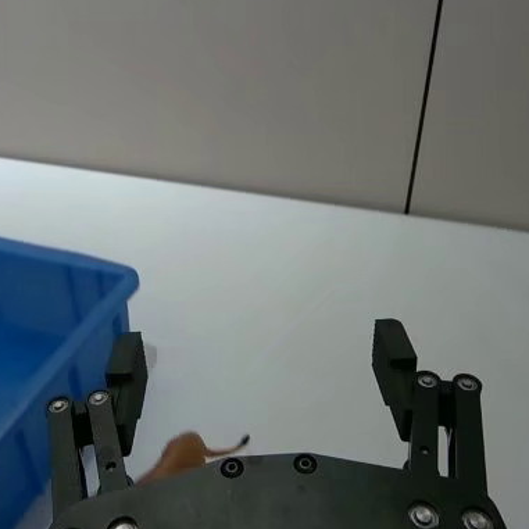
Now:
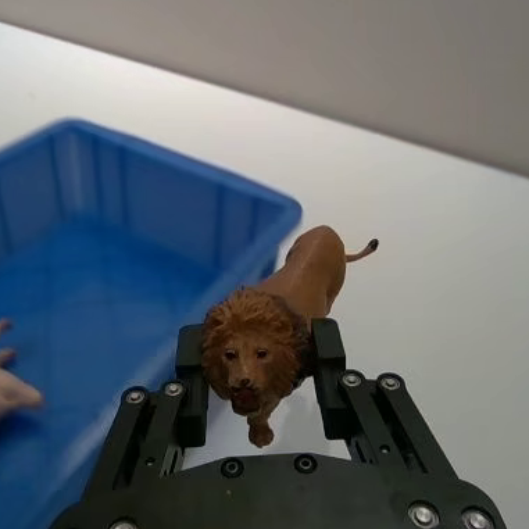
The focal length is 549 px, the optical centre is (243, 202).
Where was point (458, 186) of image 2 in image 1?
[301, 226]
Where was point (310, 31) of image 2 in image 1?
[156, 111]
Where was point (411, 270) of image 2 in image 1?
[258, 308]
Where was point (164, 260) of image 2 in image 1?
[33, 341]
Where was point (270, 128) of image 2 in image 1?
[133, 202]
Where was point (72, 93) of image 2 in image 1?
out of view
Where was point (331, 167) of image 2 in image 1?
[189, 228]
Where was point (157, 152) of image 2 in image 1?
[9, 246]
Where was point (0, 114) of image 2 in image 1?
out of view
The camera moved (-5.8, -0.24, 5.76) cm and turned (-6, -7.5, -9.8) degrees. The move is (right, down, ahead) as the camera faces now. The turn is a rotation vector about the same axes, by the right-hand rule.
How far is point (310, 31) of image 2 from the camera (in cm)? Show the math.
In image 1: (156, 111)
Lens distortion: small
Corrected for the turn = (156, 111) rotated by (6, 7.5, 9.8) degrees = (249, 44)
Shift in x = 249 - 310 = -61 px
Pixels from centre = 249 - 243 = 6 px
Depth = (focal length * move right - pixels from centre * move ahead) / shift = (549 * (-5.8) - 6 * 5.76) / (-61) = (-3184.2 - 34.56) / (-61) = -3218.76 / (-61) = 52.8 cm
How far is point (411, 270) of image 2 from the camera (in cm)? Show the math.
In image 1: (258, 308)
Lens distortion: small
Corrected for the turn = (258, 308) rotated by (6, 7.5, 9.8) degrees = (316, 257)
Shift in x = 316 - 411 = -95 px
Pixels from centre = 316 - 243 = 73 px
Depth = (focal length * move right - pixels from centre * move ahead) / shift = (549 * (-5.8) - 73 * 5.76) / (-95) = (-3184.2 - 420.48) / (-95) = -3604.68 / (-95) = 37.9 cm
